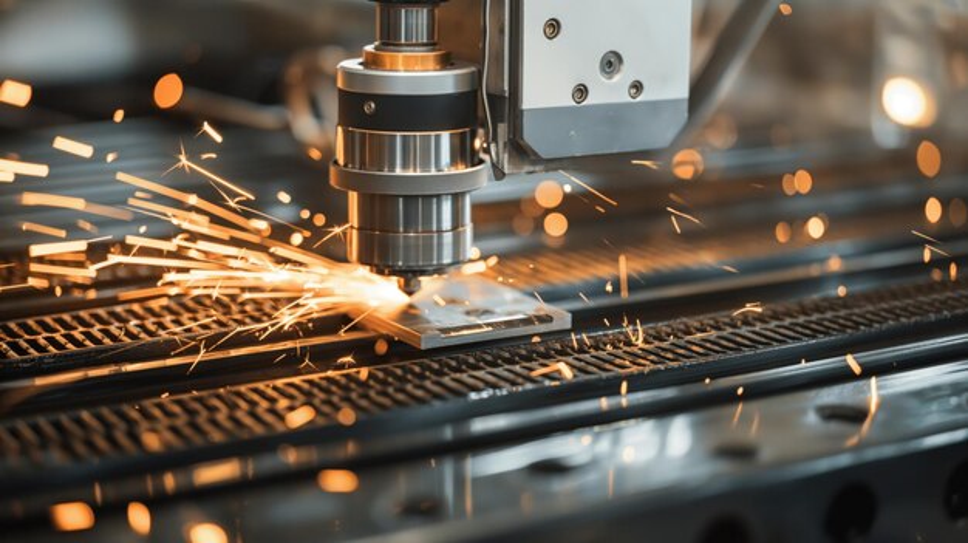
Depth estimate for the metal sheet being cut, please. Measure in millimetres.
1057
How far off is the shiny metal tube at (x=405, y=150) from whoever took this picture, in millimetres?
1001
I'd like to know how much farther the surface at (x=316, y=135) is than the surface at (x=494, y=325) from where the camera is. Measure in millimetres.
381
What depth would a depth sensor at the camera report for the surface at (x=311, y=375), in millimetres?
992
